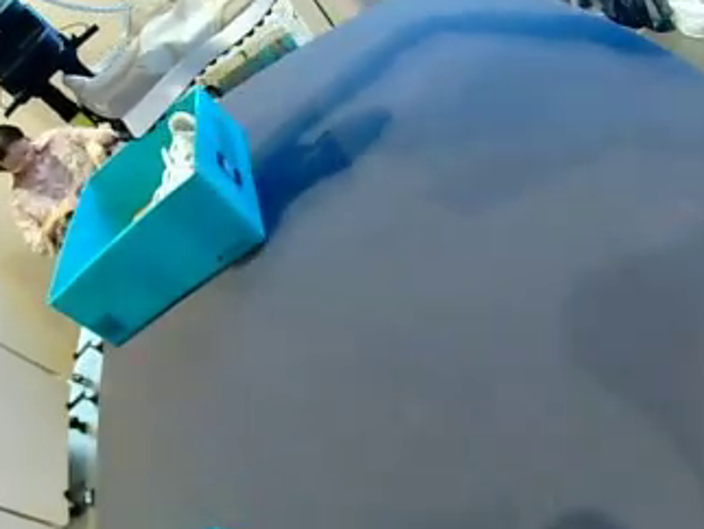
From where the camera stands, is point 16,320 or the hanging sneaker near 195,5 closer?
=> The hanging sneaker near 195,5.
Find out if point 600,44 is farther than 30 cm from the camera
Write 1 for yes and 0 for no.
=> 1
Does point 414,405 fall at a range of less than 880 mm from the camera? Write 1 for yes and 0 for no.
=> 1
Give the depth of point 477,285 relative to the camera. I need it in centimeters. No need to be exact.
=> About 41 cm.
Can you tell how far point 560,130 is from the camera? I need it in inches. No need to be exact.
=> About 19 in.
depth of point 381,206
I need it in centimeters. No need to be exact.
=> About 54 cm.
